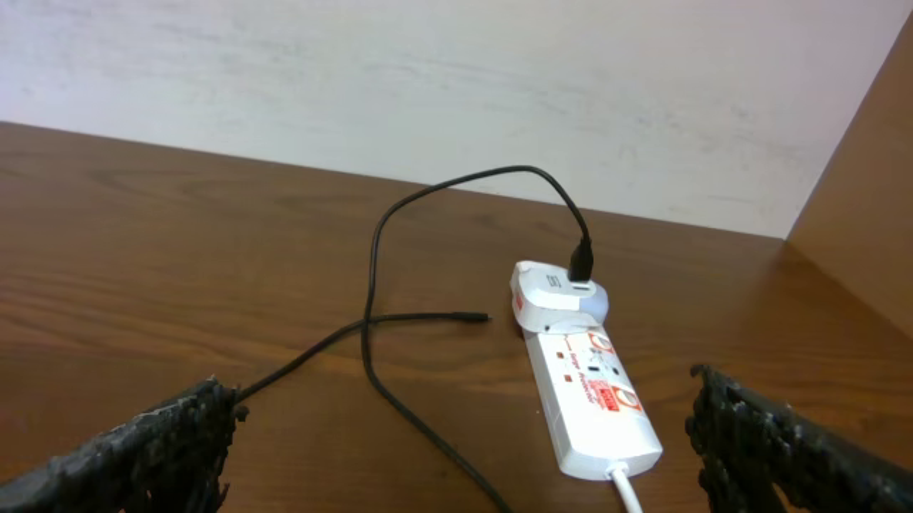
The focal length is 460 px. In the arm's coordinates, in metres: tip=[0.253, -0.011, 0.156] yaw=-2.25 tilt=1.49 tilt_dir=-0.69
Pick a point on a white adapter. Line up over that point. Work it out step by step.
White adapter: at (549, 294)
Where the gripper would land: below the image
Offset right in the image ≈ 0.087 m
Offset up in the image ≈ 0.222 m
Image right, in the arm's axes = (cos(yaw), sin(yaw)) = (cos(-2.25), sin(-2.25)) = (-0.628, -0.778)
Image up, in the arm's axes = (-sin(yaw), cos(yaw)) = (0.778, -0.628)
Move = offset right * image right + offset up * image up = 0.087 * (-0.628, -0.778) + 0.222 * (0.778, -0.628) = (0.118, -0.207) m
Target = tip + move = (0.253, -0.011) + (0.118, -0.207) = (0.371, -0.218) m
Distance to move = sqrt(0.118^2 + (-0.207)^2) = 0.238 m
Lined up to begin with (within 0.02 m)? 0.238 >= 0.02, so no
